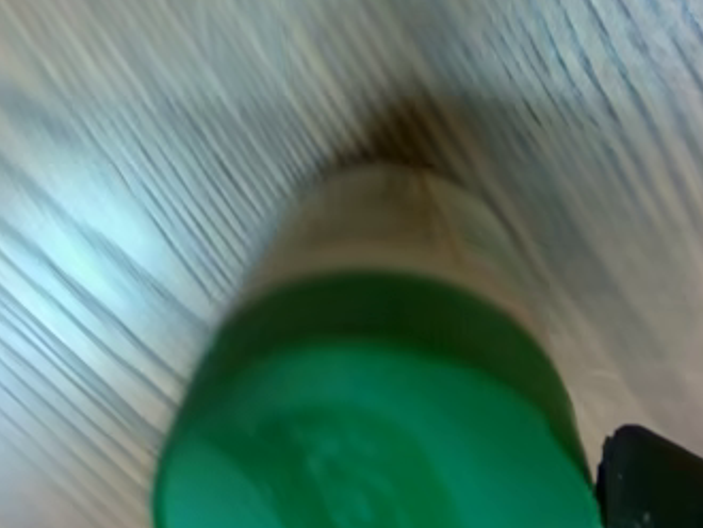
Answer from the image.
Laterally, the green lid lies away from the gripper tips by 1.4cm to the right.
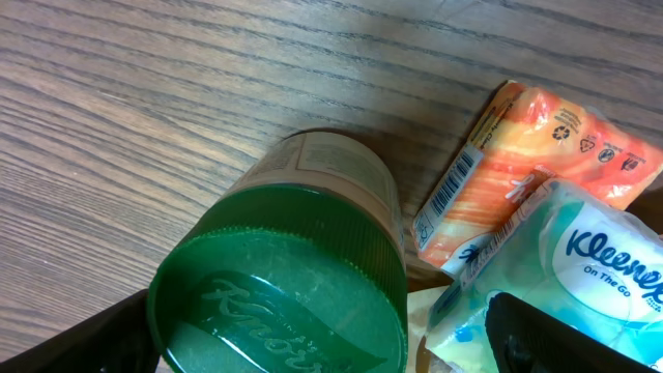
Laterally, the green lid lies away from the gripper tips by 1.1cm to the left.
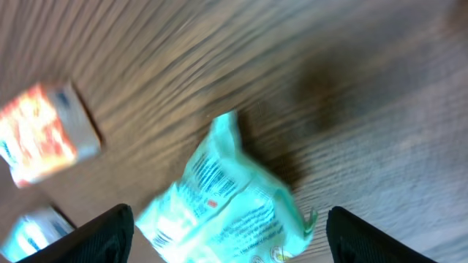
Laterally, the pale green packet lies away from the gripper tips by 0.4cm to the left.
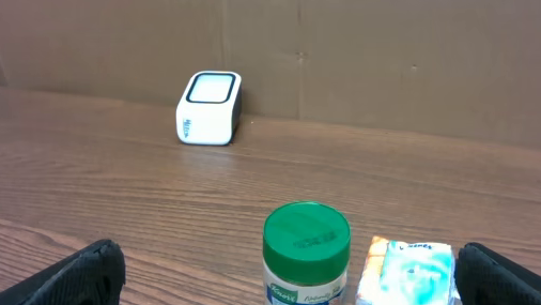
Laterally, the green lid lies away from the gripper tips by 1.1cm to the right.
